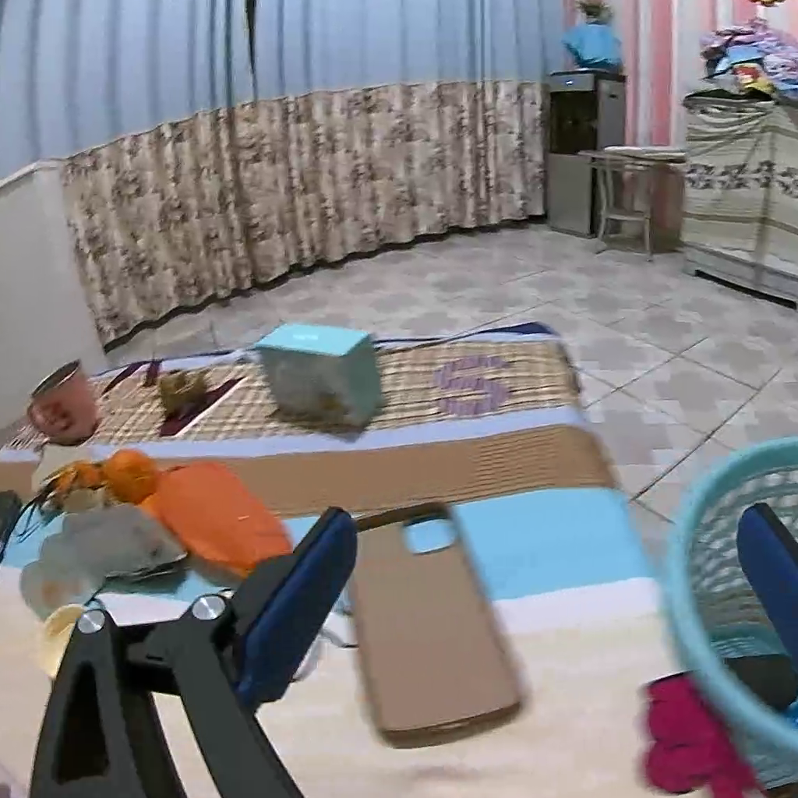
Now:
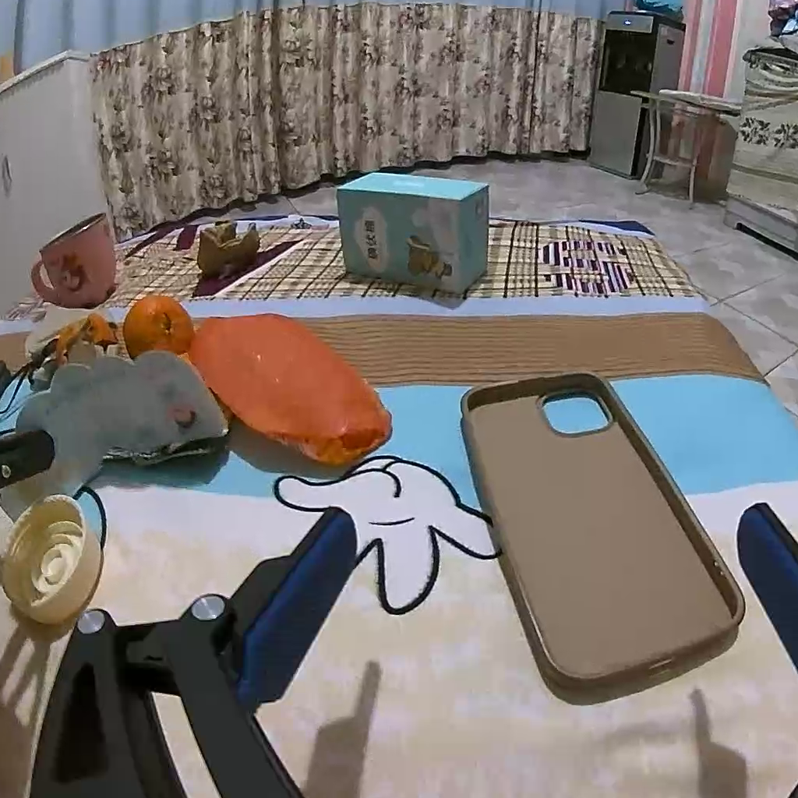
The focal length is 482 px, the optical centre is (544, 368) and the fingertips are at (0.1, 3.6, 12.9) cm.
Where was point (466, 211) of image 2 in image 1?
[354, 360]
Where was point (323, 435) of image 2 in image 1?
[244, 561]
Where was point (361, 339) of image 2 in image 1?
[278, 477]
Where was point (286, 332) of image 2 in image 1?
[219, 478]
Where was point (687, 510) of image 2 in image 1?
[494, 614]
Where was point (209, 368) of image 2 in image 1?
[168, 508]
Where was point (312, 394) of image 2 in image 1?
[238, 529]
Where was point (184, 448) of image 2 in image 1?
[157, 569]
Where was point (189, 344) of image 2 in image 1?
[154, 488]
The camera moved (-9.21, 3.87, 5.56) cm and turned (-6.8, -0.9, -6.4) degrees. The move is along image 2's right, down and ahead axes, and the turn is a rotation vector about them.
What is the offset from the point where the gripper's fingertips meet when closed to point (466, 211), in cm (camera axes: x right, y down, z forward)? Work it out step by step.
In image 1: (354, 360)
Lens distortion: too large to triangulate
Depth ~ 30.7 cm
Right of the camera ~ -5.2 cm
Down from the camera ~ -10.5 cm
Offset = (right, down, depth) - fingertips = (-5.2, -10.5, 30.7) - (0.1, 3.6, 12.9) = (-5.3, -14.1, 17.8) cm
Is that point where the fingertips would close? no
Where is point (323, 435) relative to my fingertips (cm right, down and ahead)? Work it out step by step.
In image 1: (244, 561)
Lens distortion: too large to triangulate
Depth ~ 19.5 cm
Right of the camera ~ -9.8 cm
Down from the camera ~ 2.9 cm
Offset = (right, down, depth) - fingertips = (-9.8, 2.9, 19.5) - (0.1, 3.6, 12.9) = (-9.9, -0.7, 6.6) cm
Is that point where the fingertips would close? no
